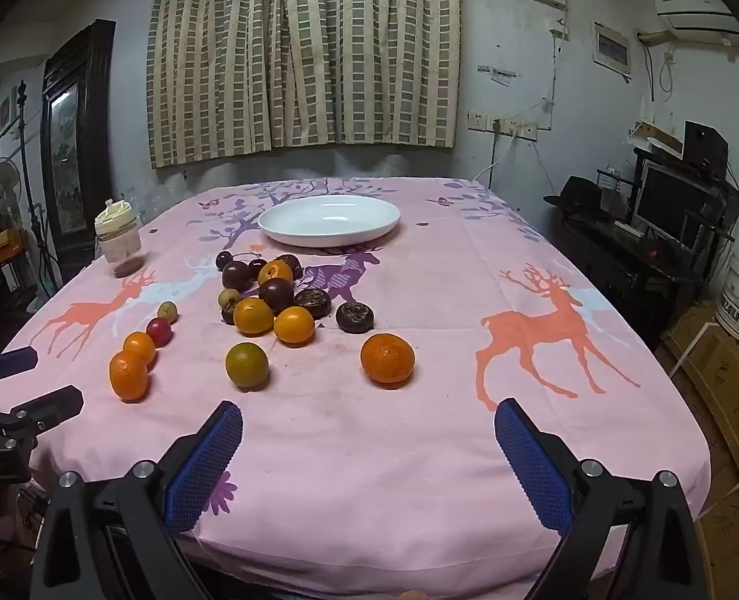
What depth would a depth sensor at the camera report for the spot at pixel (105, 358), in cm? Somewhere near 25.4 centimeters.
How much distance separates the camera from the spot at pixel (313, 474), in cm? About 16.2 centimeters.
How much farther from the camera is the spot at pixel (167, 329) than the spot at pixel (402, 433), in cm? Just about 8.2 centimeters.
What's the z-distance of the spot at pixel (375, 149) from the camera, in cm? Somewhere near 124.4 centimeters.
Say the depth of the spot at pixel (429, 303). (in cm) About 34.3 centimeters.
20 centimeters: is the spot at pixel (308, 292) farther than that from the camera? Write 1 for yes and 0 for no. 1
